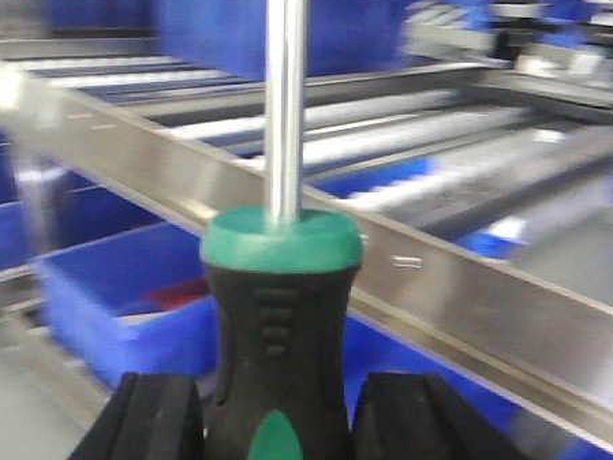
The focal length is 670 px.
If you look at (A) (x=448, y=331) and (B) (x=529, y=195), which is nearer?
(A) (x=448, y=331)

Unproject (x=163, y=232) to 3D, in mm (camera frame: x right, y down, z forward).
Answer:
(-253, 5, 1190)

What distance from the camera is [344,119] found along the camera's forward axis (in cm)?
114.4

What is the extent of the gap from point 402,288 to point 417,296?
0.057 ft

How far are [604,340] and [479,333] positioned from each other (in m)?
0.084

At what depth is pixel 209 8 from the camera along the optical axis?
1.264 meters

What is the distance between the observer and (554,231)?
64.6cm

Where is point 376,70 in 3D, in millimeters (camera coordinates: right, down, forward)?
(157, -359, 1542)

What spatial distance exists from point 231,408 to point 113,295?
43.82 inches

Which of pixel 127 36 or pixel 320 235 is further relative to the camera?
pixel 127 36

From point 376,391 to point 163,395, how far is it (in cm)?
3.3

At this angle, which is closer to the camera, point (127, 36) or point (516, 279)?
point (516, 279)

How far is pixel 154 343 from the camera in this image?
98.3 centimetres

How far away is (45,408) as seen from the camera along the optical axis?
4.532 feet

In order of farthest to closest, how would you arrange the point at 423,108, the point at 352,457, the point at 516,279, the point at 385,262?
1. the point at 423,108
2. the point at 385,262
3. the point at 516,279
4. the point at 352,457

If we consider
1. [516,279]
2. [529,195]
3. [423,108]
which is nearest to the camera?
[516,279]

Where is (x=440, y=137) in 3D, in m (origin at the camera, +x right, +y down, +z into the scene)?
(0.213, -0.148, 1.094)

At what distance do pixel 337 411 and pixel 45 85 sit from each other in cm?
92.5

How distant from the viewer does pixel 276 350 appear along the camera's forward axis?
0.334 feet

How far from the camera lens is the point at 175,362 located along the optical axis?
101.6 centimetres

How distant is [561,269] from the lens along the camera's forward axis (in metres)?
0.571

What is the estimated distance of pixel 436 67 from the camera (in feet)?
4.921

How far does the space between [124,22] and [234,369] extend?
149.7cm
